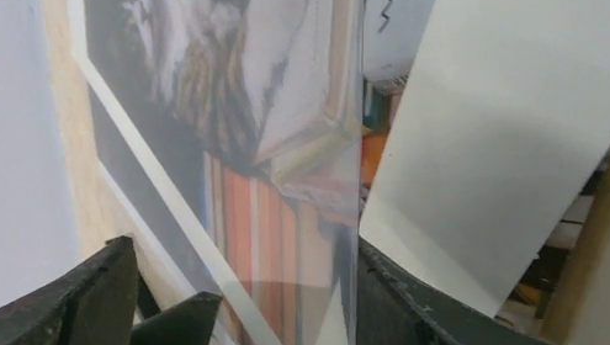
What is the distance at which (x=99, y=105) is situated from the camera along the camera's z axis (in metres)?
0.42

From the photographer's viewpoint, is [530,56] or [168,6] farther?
[168,6]

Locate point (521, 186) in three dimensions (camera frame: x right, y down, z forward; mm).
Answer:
(48, 3, 124)

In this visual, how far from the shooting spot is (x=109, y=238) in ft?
1.73

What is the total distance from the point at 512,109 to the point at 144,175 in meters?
0.29

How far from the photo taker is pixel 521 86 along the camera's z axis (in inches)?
4.64

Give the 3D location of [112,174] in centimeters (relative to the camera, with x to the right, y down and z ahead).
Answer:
(-16.5, 0.2, 44.2)

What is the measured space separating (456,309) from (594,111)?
0.156ft

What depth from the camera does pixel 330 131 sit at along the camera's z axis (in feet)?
0.58

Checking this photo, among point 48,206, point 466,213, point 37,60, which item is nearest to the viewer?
point 466,213

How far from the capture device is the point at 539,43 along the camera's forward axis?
113 mm

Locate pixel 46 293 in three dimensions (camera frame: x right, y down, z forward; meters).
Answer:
(-0.048, 0.023, 0.095)

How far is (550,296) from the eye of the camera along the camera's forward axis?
0.13 meters

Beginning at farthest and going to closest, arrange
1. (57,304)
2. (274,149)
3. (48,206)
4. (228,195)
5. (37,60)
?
(48,206) → (37,60) → (228,195) → (274,149) → (57,304)

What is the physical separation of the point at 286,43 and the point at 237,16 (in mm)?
34

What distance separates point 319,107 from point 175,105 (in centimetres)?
12.9

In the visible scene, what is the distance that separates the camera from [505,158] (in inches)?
4.95

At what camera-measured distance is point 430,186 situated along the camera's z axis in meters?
0.15

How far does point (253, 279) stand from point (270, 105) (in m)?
0.09

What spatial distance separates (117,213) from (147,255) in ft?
0.22

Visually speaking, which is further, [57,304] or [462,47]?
[462,47]

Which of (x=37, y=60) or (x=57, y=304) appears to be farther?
(x=37, y=60)

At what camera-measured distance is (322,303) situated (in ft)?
0.69
